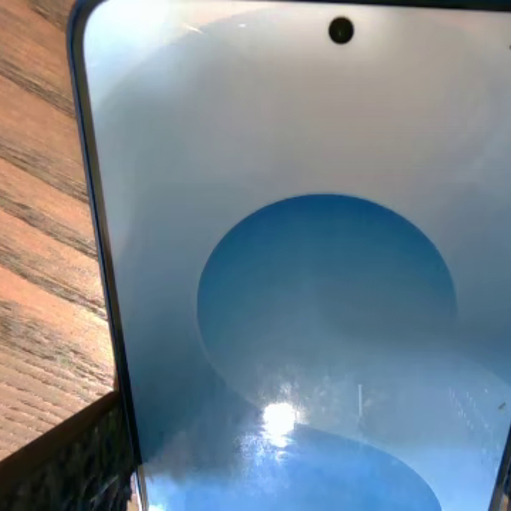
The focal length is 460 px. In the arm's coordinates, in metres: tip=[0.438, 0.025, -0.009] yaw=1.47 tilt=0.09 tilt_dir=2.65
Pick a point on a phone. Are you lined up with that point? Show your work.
Phone: pixel (339, 146)
Going straight down, the gripper lands at: (320, 419)
Gap right in the image ~ 0.002 m
Gap up in the image ~ 0.057 m
Image right, in the arm's axes = (cos(yaw), sin(yaw)) = (cos(1.47), sin(1.47)) = (0.101, 0.995)
Image up, in the arm's axes = (-sin(yaw), cos(yaw)) = (-0.995, 0.101)
Move = gap right * image right + gap up * image up = 0.002 * (0.101, 0.995) + 0.057 * (-0.995, 0.101) = (-0.057, 0.008) m
New position = tip + move = (0.438, 0.025) + (-0.057, 0.008) = (0.381, 0.033) m
Length of the move = sqrt((-0.057)**2 + 0.008**2) = 0.058 m
Lined up (within 0.02 m)? 0.058 >= 0.02, so no
